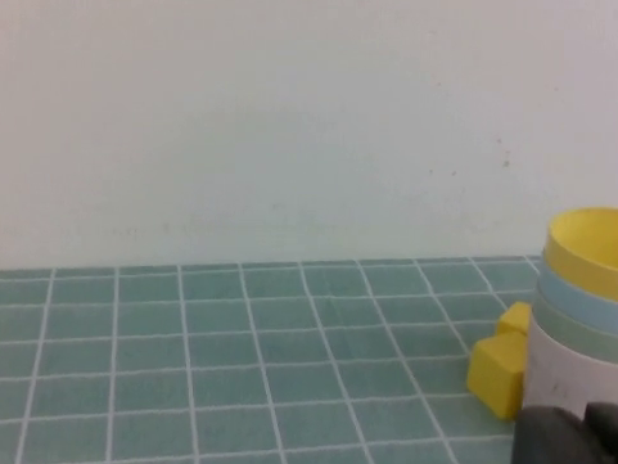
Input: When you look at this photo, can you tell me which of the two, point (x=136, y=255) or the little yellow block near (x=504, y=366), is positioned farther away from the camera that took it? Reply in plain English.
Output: Of point (x=136, y=255) and the little yellow block near (x=504, y=366), the one farther from the camera is point (x=136, y=255).
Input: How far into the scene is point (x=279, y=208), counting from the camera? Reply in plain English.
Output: Seen from the camera, point (x=279, y=208) lies at a depth of 64.8 cm.
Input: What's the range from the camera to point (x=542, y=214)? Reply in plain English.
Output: The distance between the lens and point (x=542, y=214) is 69.8 cm.
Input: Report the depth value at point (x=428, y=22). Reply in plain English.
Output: From the lens, point (x=428, y=22) is about 60.0 cm away.
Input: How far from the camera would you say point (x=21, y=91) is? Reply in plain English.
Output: Point (x=21, y=91) appears at a camera distance of 56.6 cm.
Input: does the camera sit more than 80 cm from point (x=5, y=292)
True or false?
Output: False.
